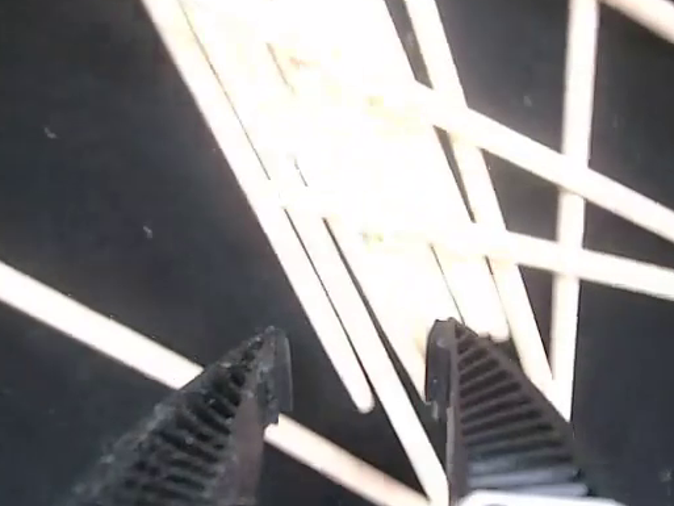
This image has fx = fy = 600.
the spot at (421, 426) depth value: 14.4cm
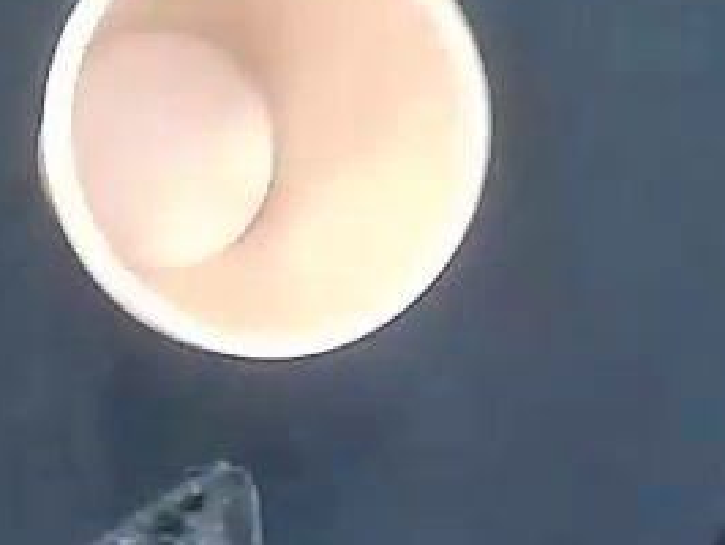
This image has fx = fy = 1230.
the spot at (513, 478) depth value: 34.3cm
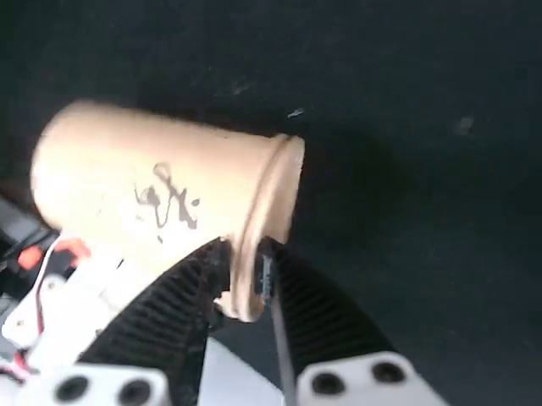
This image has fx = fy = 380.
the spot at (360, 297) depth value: 22.1cm
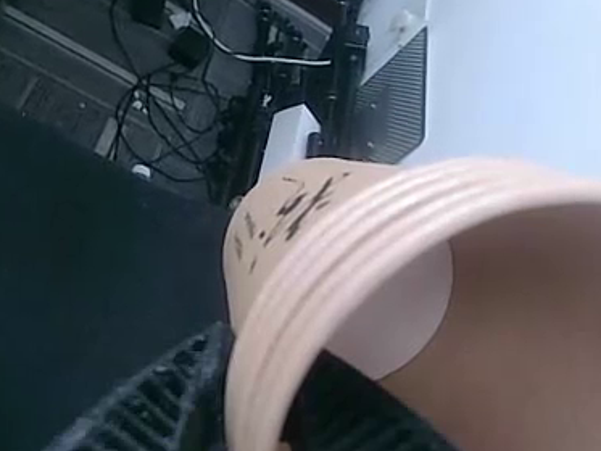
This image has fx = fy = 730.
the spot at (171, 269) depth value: 38.0cm
